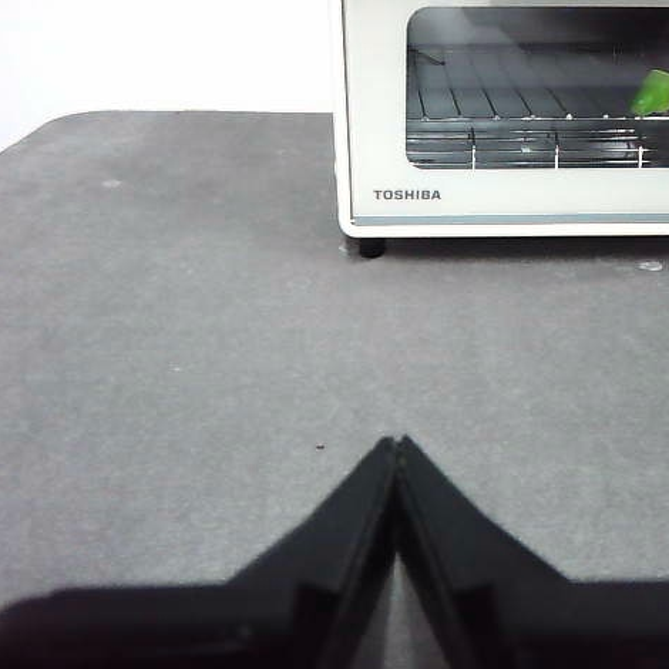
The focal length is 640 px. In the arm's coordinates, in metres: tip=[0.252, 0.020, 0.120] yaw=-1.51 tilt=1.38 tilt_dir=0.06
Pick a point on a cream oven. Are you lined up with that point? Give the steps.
Cream oven: at (638, 127)
Spot straight below the gripper: below the picture
Error right in the picture ≈ 0.143 m
Error up in the picture ≈ 0.288 m
Picture right, in the arm's axes = (cos(yaw), sin(yaw)) = (cos(-1.51), sin(-1.51)) = (0.061, -0.998)
Picture up, in the arm's axes = (-sin(yaw), cos(yaw)) = (0.998, 0.061)
Move = error right × picture right + error up × picture up = 0.143 × (0.061, -0.998) + 0.288 × (0.998, 0.061) = (0.296, -0.125) m
New position = tip + move = (0.252, 0.020) + (0.296, -0.125) = (0.548, -0.105) m
Length of the move = √(0.296² + (-0.125)²) = 0.321 m
Lined up (within 0.02 m)? 0.321 ≥ 0.02, so no
